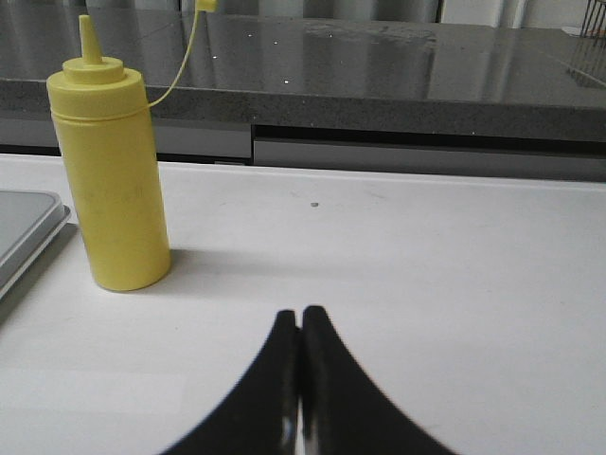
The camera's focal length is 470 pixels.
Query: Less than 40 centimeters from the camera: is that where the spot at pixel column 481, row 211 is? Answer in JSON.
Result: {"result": false}
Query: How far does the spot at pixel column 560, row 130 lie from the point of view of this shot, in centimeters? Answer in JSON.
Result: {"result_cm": 53.4}
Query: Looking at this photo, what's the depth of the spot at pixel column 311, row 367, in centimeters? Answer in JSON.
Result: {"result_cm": 8.8}
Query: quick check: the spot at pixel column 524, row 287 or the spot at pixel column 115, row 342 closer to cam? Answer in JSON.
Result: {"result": "spot at pixel column 115, row 342"}
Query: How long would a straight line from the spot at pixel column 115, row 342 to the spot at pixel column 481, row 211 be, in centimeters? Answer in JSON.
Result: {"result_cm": 38.0}
